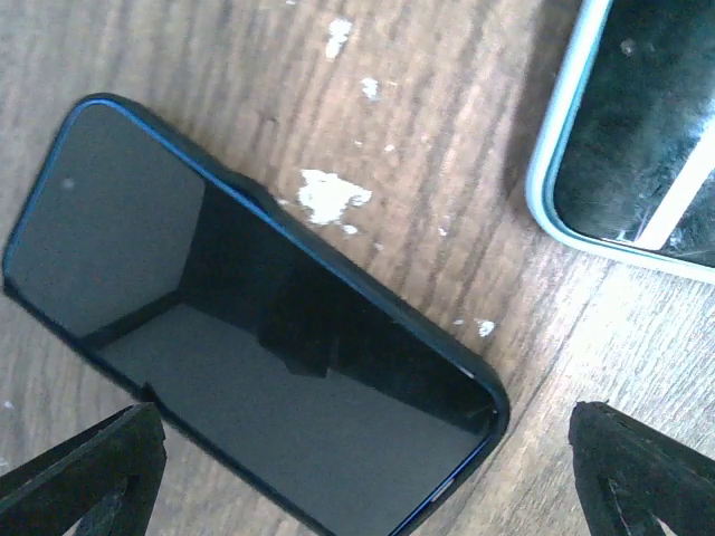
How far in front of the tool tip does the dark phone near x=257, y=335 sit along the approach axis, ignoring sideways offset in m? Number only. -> 0.034
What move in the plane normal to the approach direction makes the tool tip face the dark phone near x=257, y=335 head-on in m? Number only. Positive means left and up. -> (0.031, 0.002)
